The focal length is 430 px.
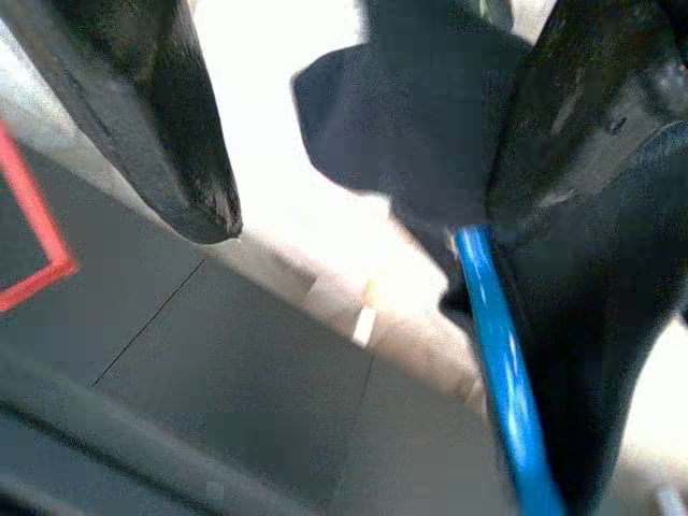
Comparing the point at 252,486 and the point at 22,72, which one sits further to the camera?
the point at 22,72

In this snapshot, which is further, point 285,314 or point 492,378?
point 285,314

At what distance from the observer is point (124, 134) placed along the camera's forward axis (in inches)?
2.40

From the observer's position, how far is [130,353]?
0.604m

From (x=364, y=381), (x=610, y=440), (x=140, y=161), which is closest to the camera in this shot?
(x=140, y=161)

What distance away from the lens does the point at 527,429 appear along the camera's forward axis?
9.9 cm

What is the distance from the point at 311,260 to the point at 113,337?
50.9 cm

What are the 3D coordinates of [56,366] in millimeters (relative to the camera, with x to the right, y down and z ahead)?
(-367, 127, 543)

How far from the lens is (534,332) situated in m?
0.105

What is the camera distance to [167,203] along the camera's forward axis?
0.075 meters

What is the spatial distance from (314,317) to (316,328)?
27 millimetres

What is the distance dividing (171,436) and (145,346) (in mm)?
141

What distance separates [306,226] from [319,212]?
51mm

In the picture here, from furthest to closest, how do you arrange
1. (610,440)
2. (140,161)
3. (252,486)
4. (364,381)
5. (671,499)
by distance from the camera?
(671,499)
(364,381)
(252,486)
(610,440)
(140,161)

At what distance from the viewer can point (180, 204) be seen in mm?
74

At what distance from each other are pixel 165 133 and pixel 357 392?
30.18 inches

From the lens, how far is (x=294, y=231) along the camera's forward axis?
3.282ft

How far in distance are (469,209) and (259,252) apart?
979mm

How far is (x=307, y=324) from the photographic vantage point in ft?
2.768

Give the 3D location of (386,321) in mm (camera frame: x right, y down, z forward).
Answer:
(106, 140, 1090)

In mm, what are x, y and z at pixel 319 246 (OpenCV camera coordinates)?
(-58, -47, 1007)

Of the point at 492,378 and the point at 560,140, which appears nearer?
the point at 560,140

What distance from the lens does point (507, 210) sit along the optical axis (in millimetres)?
97
